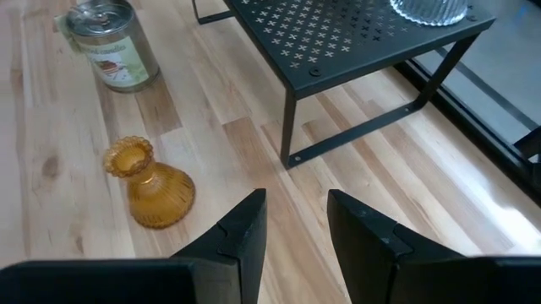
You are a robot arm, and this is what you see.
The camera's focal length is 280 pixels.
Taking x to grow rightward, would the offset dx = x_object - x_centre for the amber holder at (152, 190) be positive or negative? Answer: negative
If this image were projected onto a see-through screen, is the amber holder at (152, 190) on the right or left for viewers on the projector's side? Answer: left
